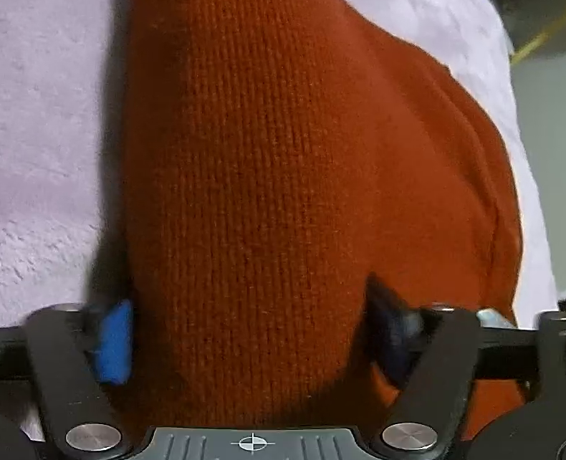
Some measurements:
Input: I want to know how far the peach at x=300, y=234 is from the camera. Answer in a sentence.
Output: I can't answer that: there isn't a peach in the photo.
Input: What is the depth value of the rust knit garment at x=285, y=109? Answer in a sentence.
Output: It's 4.9 inches away.
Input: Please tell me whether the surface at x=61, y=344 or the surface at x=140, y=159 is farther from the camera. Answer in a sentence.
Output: It's the surface at x=140, y=159.
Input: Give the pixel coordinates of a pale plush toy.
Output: No pale plush toy in view, so I can't say.
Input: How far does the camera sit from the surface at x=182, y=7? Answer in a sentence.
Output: Its depth is about 5.1 inches.
